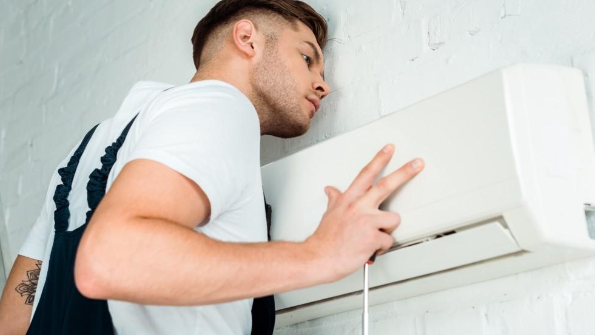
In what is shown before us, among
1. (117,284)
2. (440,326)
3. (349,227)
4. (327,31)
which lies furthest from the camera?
(327,31)

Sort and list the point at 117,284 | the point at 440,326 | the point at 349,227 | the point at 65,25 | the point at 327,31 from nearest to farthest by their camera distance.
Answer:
the point at 117,284, the point at 349,227, the point at 440,326, the point at 327,31, the point at 65,25

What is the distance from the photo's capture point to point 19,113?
2.40m

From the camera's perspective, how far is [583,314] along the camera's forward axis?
1.05 m

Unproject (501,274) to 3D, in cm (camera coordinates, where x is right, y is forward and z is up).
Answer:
(31, 113, -16)

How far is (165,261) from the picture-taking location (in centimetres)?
88

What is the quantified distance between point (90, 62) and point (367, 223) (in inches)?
55.1

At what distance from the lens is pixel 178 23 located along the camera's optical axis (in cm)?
194

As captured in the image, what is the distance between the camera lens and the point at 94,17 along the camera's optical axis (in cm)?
226

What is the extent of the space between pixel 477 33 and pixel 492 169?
0.41 meters

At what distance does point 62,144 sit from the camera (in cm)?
217

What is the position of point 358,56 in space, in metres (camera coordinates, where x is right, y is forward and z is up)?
(0.12, 1.51, 0.22)

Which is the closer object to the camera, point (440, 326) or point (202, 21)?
point (440, 326)

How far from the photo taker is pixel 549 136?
1008mm

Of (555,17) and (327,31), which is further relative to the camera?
(327,31)

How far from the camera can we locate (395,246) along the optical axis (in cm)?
110

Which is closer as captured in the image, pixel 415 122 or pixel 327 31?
pixel 415 122

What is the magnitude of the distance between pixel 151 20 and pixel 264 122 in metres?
0.76

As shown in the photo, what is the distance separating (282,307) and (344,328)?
0.12 metres

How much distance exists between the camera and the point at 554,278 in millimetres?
1099

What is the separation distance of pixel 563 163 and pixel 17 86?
192cm

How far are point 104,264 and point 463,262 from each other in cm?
51

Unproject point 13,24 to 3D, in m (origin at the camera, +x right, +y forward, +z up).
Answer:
(-0.95, 2.58, 0.48)
